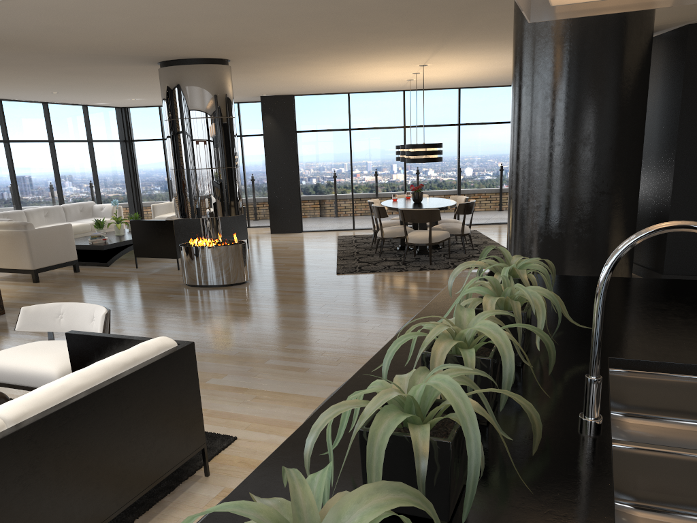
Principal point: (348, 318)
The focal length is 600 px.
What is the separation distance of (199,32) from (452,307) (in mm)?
4924

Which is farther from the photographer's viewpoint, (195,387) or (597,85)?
(597,85)

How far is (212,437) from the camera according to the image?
359 cm

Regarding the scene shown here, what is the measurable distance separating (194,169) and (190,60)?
1244 mm

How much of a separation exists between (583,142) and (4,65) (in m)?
6.69

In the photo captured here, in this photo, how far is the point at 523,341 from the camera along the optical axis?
157 cm

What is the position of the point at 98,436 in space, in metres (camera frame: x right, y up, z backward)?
(-1.02, -0.47, -2.44)

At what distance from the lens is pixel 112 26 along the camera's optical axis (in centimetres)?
516

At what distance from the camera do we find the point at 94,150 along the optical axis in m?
12.5

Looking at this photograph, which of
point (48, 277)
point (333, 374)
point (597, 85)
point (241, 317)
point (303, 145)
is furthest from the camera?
point (303, 145)

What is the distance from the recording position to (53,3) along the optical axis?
14.1 feet

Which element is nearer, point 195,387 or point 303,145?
point 195,387

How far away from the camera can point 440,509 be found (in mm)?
927

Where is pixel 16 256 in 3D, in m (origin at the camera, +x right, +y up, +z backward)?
(-4.70, 0.89, -8.51)

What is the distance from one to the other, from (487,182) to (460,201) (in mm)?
2571

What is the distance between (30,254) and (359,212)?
6.42 meters

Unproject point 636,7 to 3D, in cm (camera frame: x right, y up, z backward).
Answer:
(96, 104, -200)

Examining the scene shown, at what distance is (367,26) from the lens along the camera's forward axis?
5.59 meters

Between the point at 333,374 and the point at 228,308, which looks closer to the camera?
the point at 333,374

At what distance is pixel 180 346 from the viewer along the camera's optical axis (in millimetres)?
2923

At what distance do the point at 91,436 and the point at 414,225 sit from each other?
8.33 metres

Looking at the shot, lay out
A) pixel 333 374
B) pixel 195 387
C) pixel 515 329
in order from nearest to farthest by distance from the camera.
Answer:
1. pixel 515 329
2. pixel 195 387
3. pixel 333 374

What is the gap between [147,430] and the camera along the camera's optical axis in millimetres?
2712
